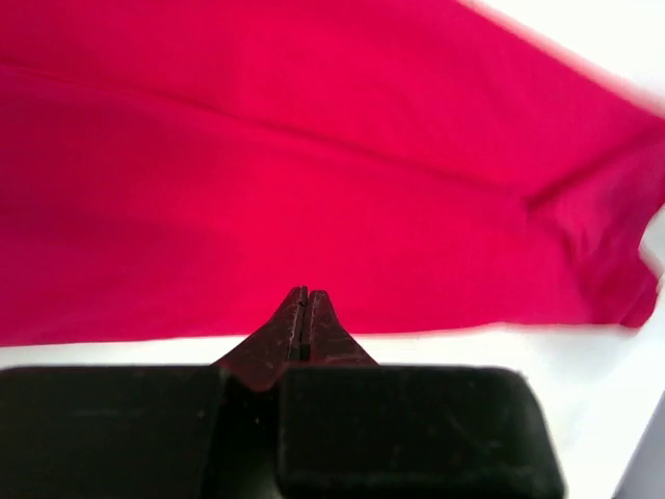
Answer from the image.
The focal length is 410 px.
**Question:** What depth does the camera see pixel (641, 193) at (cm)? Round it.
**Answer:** ~40 cm

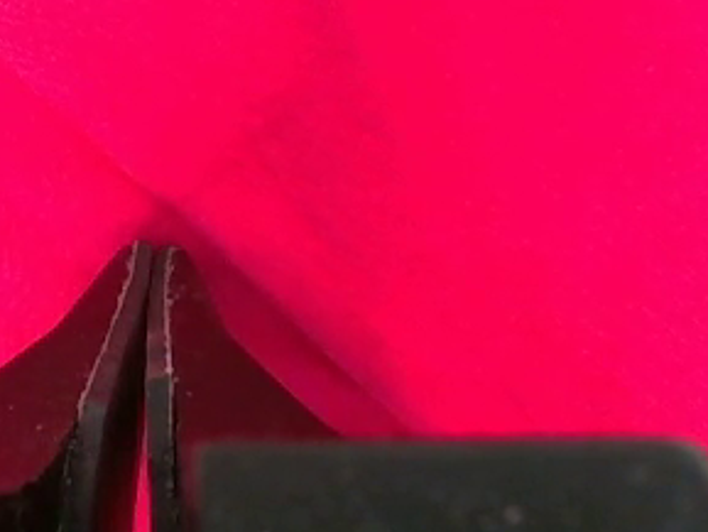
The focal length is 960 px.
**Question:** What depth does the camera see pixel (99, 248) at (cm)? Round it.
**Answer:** ~14 cm

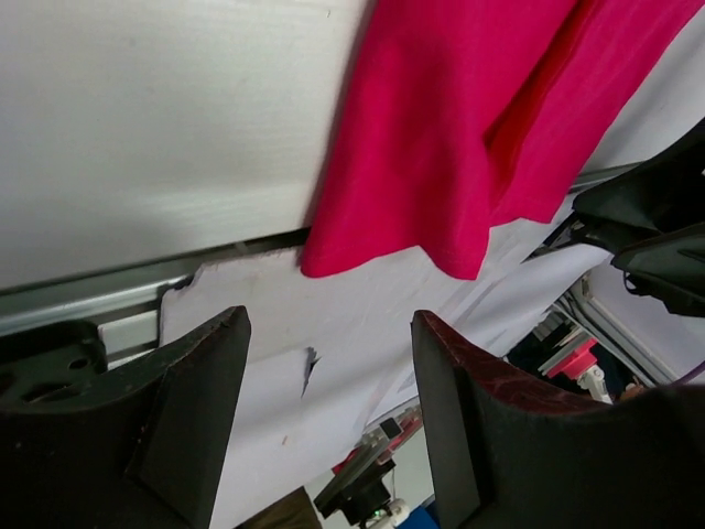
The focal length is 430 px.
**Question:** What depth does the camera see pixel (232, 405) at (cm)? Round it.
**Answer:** ~13 cm

